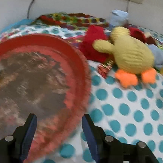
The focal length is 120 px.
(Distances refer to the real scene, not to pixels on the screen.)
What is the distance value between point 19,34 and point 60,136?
0.331m

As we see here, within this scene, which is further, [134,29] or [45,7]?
[45,7]

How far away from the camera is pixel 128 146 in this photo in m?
0.073

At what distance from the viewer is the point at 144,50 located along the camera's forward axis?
19.7 cm

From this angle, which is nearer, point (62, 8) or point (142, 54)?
point (142, 54)

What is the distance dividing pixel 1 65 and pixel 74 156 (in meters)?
0.286

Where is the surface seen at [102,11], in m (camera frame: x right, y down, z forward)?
(0.095, -0.269, 0.383)

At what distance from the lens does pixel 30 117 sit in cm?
9.7

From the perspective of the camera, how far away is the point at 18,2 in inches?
12.35

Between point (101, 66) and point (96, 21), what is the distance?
0.265 m

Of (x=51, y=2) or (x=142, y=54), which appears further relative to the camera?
(x=51, y=2)

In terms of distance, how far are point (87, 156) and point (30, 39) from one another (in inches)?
12.35

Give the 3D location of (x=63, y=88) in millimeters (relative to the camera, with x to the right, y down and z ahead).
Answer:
(-36, 13, 221)

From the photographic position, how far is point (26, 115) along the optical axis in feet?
0.592

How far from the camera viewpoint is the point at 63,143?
0.158 metres

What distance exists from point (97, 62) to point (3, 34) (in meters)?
0.350

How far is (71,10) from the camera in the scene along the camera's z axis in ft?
1.233

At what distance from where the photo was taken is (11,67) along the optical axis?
250 mm

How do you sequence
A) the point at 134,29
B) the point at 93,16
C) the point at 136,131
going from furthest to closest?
1. the point at 93,16
2. the point at 134,29
3. the point at 136,131

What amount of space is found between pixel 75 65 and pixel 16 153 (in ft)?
0.692

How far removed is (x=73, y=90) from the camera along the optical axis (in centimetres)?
22.0

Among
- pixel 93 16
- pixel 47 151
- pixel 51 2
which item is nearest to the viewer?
pixel 47 151

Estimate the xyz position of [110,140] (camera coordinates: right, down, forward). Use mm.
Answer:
(23, 42, 75)
